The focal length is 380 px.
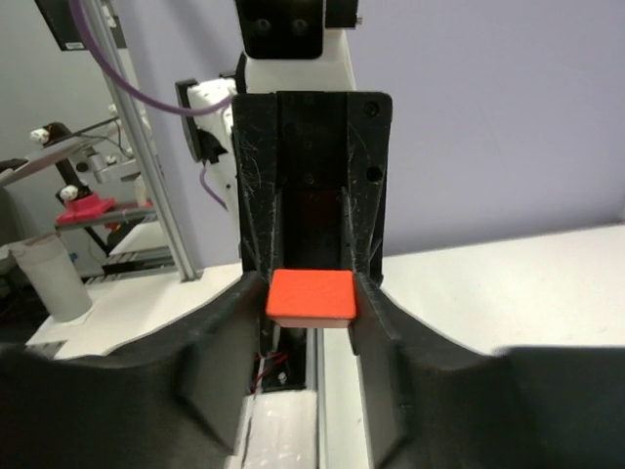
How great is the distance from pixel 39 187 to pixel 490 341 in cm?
296.4

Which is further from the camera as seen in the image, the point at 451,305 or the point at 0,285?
the point at 0,285

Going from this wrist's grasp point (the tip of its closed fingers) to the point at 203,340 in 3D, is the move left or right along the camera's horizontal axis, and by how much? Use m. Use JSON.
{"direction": "left", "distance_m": 0.021}

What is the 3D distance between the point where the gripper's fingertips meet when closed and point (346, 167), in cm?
6.6

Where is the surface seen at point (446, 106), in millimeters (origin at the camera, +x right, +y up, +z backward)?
(255, 255, -775)

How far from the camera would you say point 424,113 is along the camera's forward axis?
78.0 centimetres

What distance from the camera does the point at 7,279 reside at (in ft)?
8.267

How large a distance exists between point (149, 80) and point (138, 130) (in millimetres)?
98

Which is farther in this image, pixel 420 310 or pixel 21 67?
pixel 21 67

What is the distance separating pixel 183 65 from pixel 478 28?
0.559 metres

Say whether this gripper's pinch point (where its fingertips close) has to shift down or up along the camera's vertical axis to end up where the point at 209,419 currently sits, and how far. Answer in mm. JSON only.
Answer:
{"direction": "down", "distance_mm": 26}

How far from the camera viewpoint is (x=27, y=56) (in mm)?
2047

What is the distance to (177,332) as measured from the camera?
0.086 metres

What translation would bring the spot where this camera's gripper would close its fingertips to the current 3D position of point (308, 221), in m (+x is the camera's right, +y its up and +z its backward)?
(-0.002, 0.025, -0.067)

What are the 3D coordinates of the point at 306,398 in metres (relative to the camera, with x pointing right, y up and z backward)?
(-0.022, -0.239, -0.549)

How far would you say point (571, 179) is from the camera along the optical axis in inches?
33.30

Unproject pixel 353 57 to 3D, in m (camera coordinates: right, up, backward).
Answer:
(0.061, 0.334, -0.731)

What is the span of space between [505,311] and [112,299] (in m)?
0.837

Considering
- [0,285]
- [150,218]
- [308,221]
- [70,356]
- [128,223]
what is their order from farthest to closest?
[0,285] > [128,223] > [150,218] > [70,356] > [308,221]

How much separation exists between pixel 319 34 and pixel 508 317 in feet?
1.931

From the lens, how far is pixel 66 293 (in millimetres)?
820

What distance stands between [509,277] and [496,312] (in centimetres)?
11.0

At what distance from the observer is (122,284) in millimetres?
941

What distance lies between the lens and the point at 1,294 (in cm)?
249.9

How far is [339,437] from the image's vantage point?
19.27 inches

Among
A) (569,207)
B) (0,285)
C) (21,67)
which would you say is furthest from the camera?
(0,285)

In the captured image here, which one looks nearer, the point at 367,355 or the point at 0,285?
the point at 367,355
